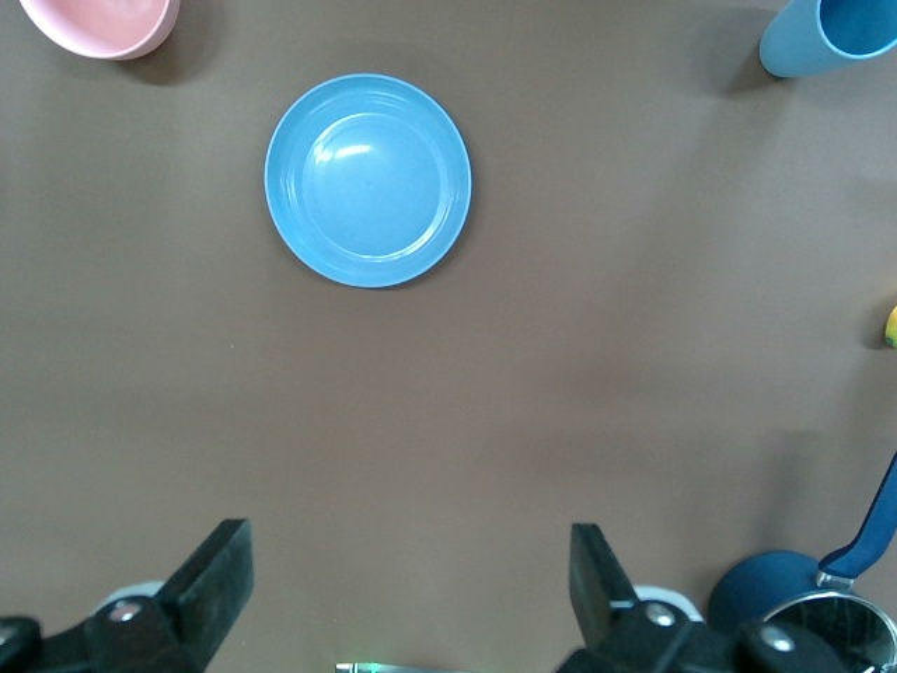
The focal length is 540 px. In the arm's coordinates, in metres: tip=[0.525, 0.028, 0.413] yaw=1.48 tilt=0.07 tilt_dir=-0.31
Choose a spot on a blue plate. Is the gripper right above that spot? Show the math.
Blue plate: pixel (369, 180)
Where the gripper would land: (443, 323)
Error right in the picture ≈ -0.071 m
Error up in the picture ≈ 0.146 m
Picture right, in the arm's axes = (cos(yaw), sin(yaw)) = (cos(1.48), sin(1.48)) = (0.091, 0.996)
Picture up, in the arm's axes = (-sin(yaw), cos(yaw)) = (-0.996, 0.091)
Move = error right × picture right + error up × picture up = -0.071 × (0.091, 0.996) + 0.146 × (-0.996, 0.091) = (-0.152, -0.057) m
Goal = tip + move = (0.525, 0.028) + (-0.152, -0.057) = (0.373, -0.029) m
Length of the move = √((-0.152)² + (-0.057)²) = 0.162 m
Lined up (within 0.02 m)? 0.162 ≥ 0.02, so no
